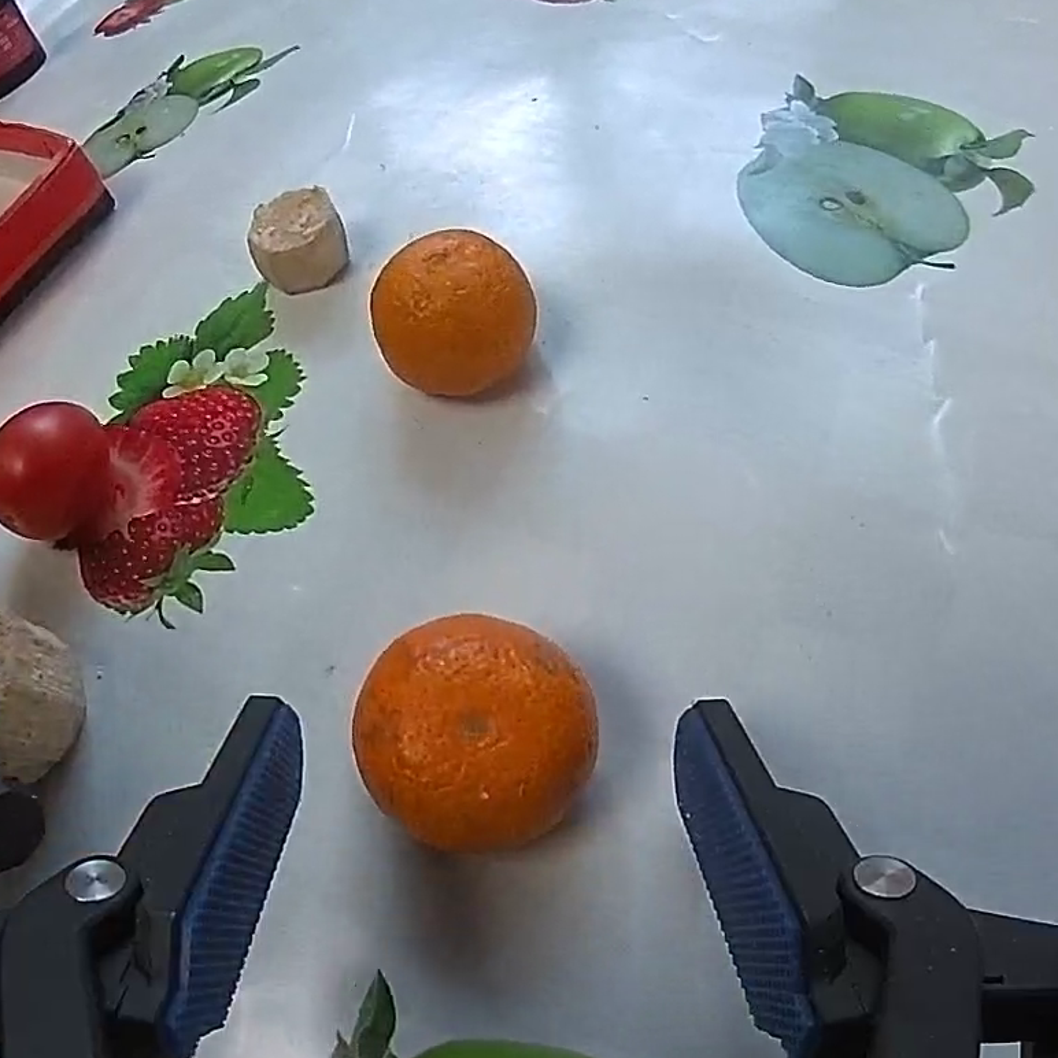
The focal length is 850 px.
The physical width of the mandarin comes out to 3.6 cm.
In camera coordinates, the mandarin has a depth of 11.3 cm.
